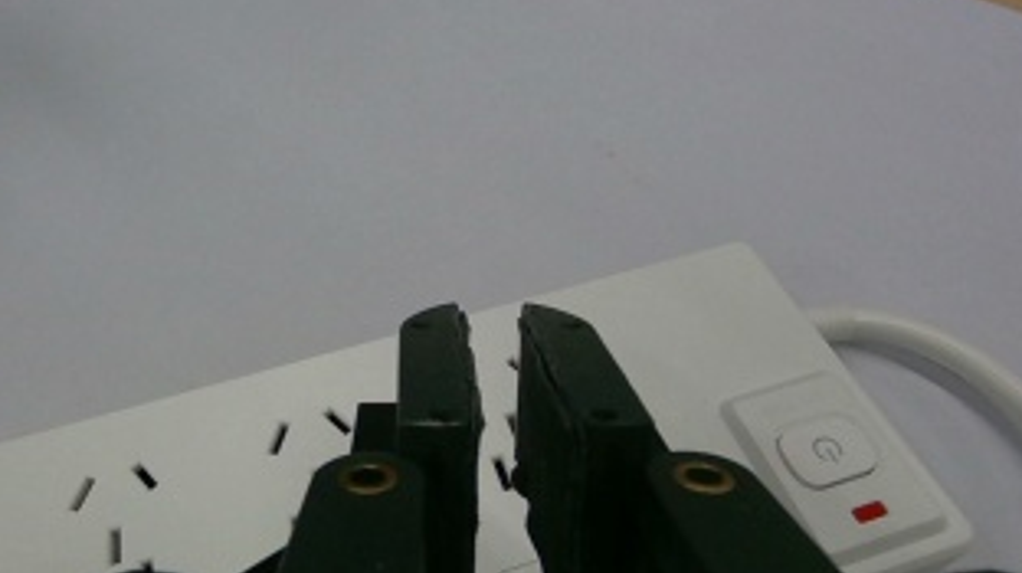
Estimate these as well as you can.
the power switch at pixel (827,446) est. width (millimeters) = 13
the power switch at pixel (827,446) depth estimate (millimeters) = 145
